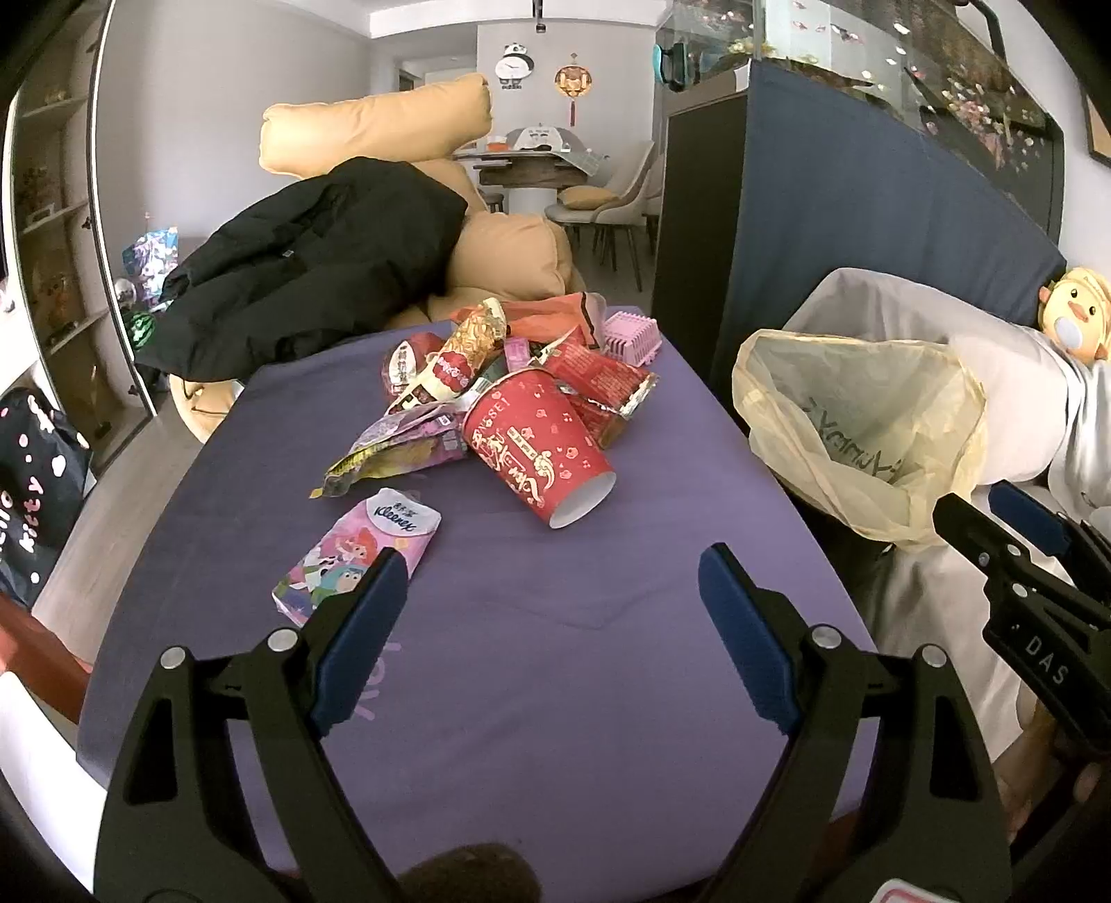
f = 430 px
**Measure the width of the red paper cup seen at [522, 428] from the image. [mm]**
58mm.

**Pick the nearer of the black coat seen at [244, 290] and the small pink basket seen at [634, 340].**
The small pink basket.

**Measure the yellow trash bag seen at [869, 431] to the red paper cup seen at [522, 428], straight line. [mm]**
374mm.

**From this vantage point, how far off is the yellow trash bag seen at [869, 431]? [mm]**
362mm.

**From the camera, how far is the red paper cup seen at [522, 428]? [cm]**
24.7cm.

